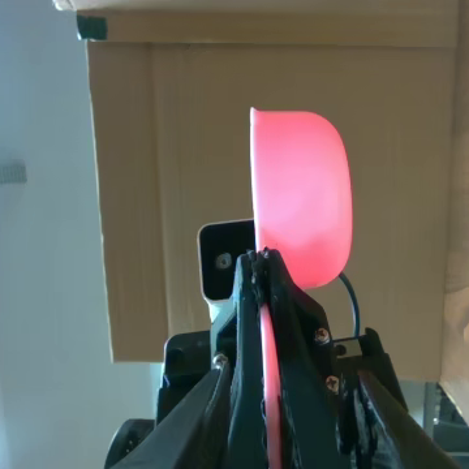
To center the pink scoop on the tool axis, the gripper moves 0.007 m to the right and 0.018 m up.
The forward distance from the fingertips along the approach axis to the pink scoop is 0.059 m.
